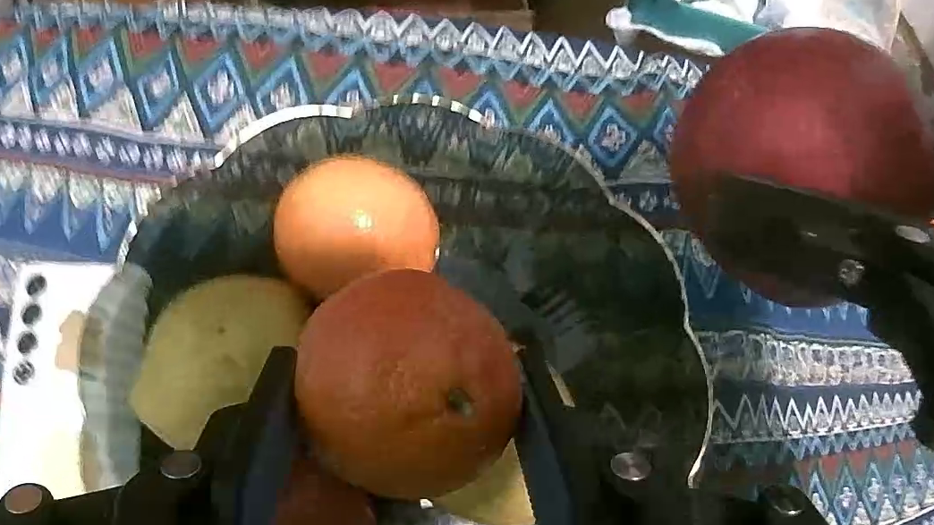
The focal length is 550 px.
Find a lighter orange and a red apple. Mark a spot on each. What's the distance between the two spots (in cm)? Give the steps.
Lighter orange: at (357, 226), depth ~ 20.1 cm
Red apple: at (804, 162), depth ~ 9.0 cm
Gap across the image ~ 10.0 cm
Depth gap = 20.1 - 9.0 = 11.1 cm
Distance = sqrt(gap across the image**2 + depth gap**2) = sqrt(10.0**2 + 11.1**2) = 14.9 cm
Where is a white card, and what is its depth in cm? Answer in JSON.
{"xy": [44, 376], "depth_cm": 20.6}
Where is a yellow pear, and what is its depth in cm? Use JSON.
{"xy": [214, 341], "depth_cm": 17.6}
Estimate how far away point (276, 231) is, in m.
0.206
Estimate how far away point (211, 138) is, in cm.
26.8
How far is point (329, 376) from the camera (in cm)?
9.3
